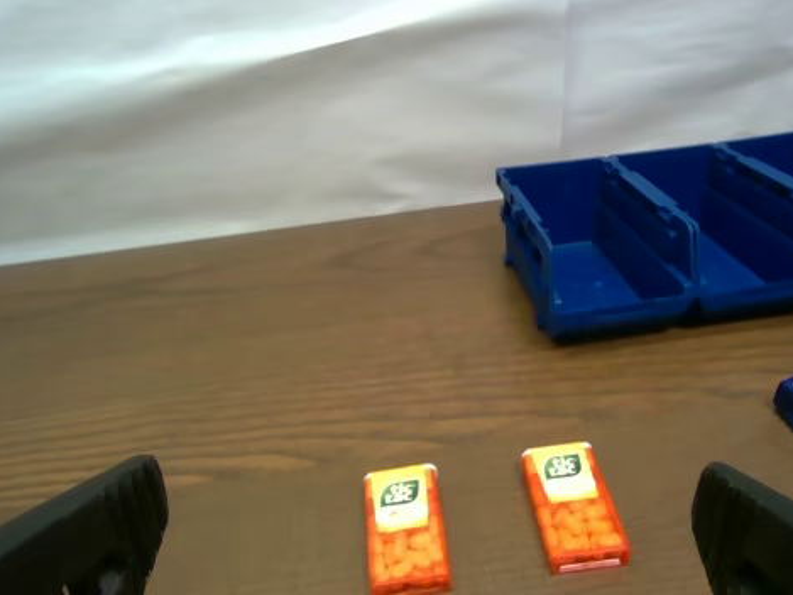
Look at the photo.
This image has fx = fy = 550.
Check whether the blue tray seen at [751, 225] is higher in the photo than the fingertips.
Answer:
Yes.
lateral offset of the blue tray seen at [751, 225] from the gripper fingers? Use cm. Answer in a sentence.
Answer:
The left/right gap between the gripper fingers and the blue tray seen at [751, 225] measures 24.3 centimetres right.
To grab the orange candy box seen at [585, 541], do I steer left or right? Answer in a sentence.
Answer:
Compared with the jaws, the orange candy box seen at [585, 541] is off to the right.
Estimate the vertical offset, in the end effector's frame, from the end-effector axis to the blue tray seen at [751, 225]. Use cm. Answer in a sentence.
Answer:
The up/down move of the end effector in its own frame that lines it up with the blue tray seen at [751, 225] is 7.3 centimetres down.
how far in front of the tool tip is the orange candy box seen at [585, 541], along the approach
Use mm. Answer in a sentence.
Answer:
Ignoring sideways offset, the orange candy box seen at [585, 541] is ahead of the fingertips along the approach axis by 108 millimetres.
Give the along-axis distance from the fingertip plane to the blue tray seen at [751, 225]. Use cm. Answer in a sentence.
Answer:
Along where the gripper points, the separation between its tips and the blue tray seen at [751, 225] is 35.8 centimetres.
